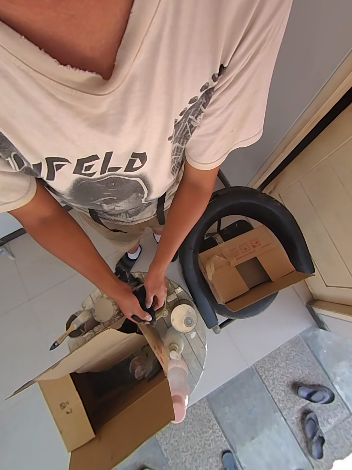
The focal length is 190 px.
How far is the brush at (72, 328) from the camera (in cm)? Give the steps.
Opposite edges: (49, 349), (91, 312)
Physical span across the view ≈ 20.7 cm
Span in the image = √((91 - 49)² + (349 - 312)²) = 56 px
Depth = focal length × physical span / span in the image = 190 × 20.7 / 56 = 70.2 cm
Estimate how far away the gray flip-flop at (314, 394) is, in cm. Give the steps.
Opposite edges: (294, 390), (334, 396)
Physical span across the view ≈ 27.9 cm
Span in the image = √((334 - 294)² + (396 - 390)²) = 40 px
Depth = focal length × physical span / span in the image = 190 × 27.9 / 40 = 132.5 cm
